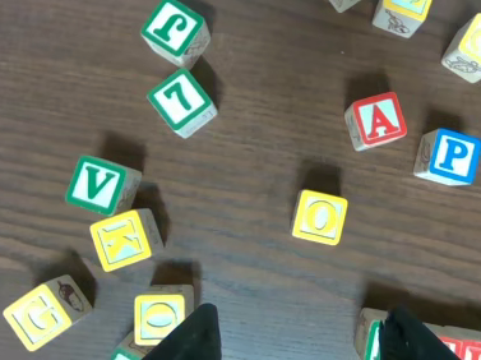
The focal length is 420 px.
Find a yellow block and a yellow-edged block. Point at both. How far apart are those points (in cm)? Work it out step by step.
Yellow block: pixel (322, 207), depth ≈ 25.8 cm
Yellow-edged block: pixel (125, 234), depth ≈ 24.9 cm
Difference in the image plane ≈ 12.0 cm
Depth difference = 25.8 - 24.9 = 0.9 cm
Total distance = √(difference in the image plane² + depth difference²) = √(12.0² + 0.9²) = 12.0 cm
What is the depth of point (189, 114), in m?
0.254
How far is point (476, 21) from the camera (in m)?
0.269
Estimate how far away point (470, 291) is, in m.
0.292
